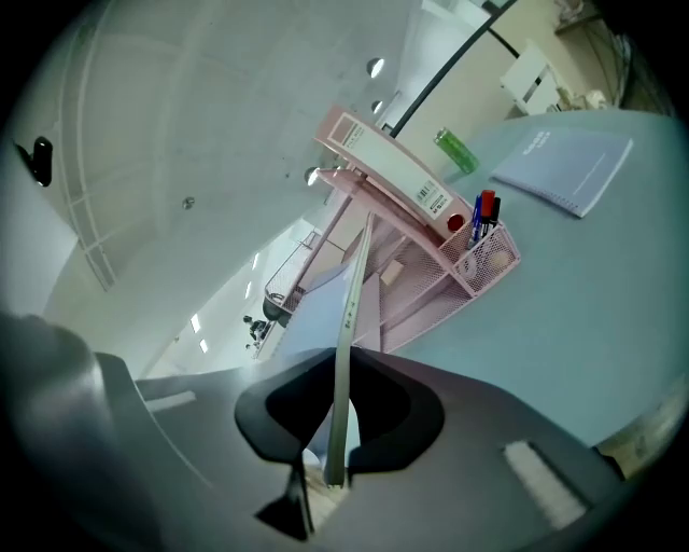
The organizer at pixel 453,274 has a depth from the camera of 19.3 centimeters.
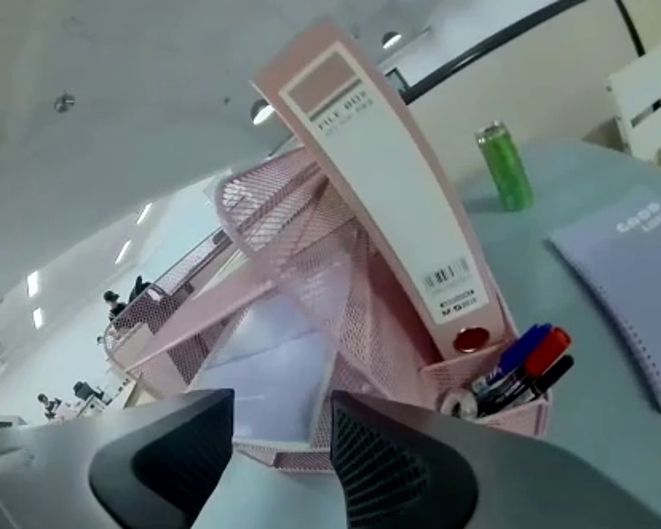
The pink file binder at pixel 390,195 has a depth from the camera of 14.0 centimeters.
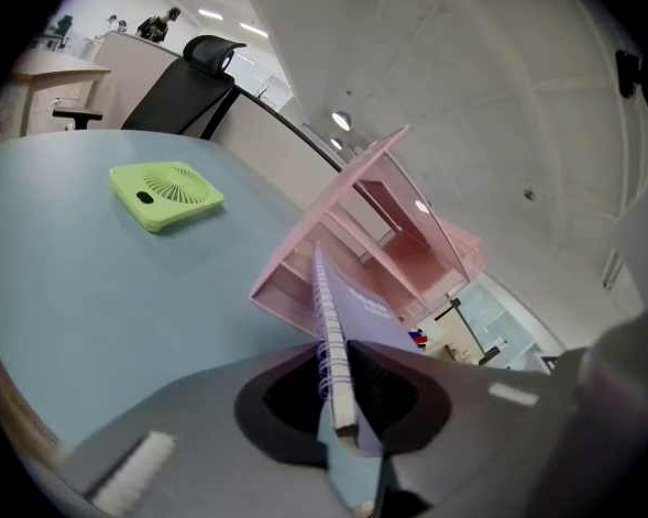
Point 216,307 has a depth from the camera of 16.9 centimeters.
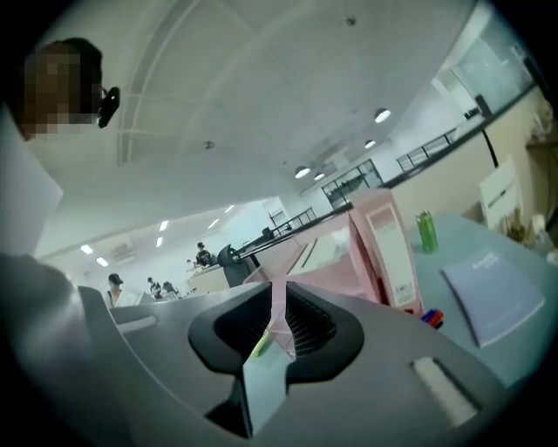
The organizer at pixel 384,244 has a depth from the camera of 17.2 centimeters.
